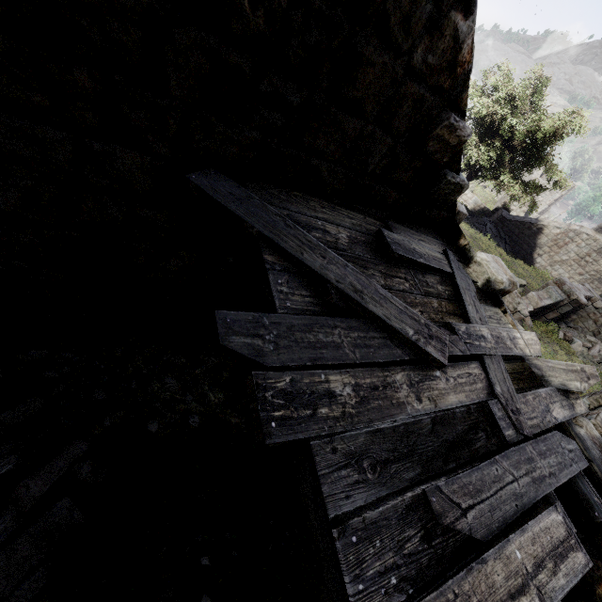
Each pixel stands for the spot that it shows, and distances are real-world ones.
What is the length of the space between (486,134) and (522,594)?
81.9ft

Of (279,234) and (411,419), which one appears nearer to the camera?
(411,419)

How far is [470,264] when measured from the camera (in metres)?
4.60

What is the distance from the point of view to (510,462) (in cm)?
243

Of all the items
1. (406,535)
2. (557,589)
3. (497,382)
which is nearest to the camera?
(406,535)

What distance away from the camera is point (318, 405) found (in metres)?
1.78

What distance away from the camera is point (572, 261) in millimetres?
25844

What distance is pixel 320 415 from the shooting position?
1747 millimetres

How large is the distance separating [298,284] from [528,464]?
2460 millimetres

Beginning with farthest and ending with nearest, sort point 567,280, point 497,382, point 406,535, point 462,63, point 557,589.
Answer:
point 567,280
point 497,382
point 462,63
point 557,589
point 406,535

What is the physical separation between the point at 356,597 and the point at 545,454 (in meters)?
2.45

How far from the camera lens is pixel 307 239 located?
2555mm

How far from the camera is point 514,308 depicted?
488 inches

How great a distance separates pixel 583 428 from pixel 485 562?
325 cm

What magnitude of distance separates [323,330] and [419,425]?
977mm

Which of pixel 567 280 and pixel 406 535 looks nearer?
pixel 406 535

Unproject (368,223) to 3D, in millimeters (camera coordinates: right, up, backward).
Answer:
(817, 942, -3654)

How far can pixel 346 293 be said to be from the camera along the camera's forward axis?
2377 mm

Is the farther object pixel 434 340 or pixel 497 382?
pixel 497 382

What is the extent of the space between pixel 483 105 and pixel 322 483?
79.5ft

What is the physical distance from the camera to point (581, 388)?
3.83m

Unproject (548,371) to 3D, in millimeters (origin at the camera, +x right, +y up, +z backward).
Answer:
(3172, -897, -3852)

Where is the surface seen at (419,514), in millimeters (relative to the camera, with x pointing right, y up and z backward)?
(682, -1237, -1739)
